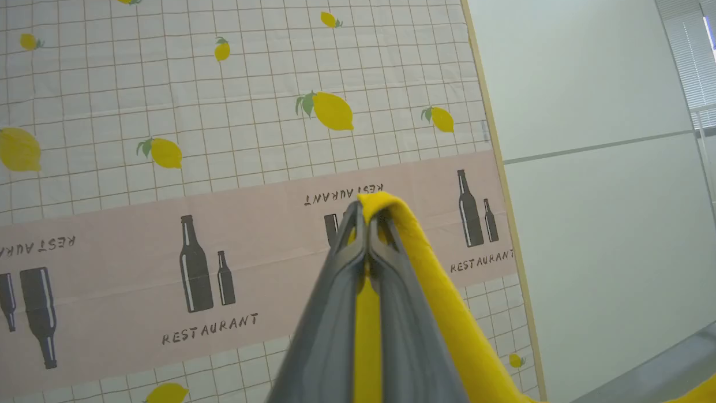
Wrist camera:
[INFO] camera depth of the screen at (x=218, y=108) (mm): 542
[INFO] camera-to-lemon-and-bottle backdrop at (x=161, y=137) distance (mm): 515
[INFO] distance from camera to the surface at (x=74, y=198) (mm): 475
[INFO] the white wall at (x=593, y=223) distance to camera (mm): 962
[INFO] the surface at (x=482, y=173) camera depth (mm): 681
